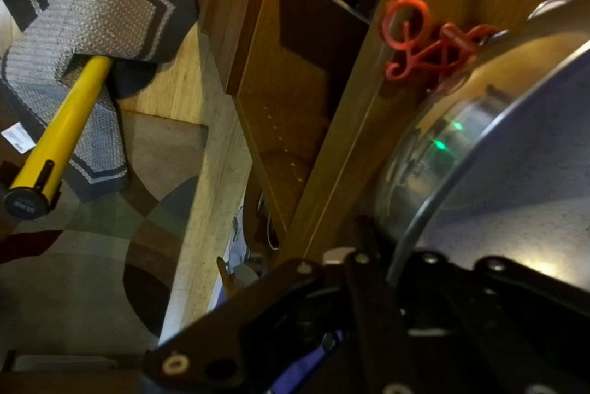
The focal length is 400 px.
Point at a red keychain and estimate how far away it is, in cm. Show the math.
Pixel: (460, 40)
Endpoints: (385, 41), (498, 29)
Size in the image = √((498 - 385)² + (41 - 29)²) = 114 px
Actual size ≈ 5.2 cm
Depth = focal length × actual size / size in the image = 400 × 5.2 / 114 = 18.2 cm
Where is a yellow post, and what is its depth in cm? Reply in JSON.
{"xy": [30, 197], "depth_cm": 65.7}
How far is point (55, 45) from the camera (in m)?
1.231
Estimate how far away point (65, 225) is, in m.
1.835
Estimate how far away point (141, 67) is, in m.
1.542
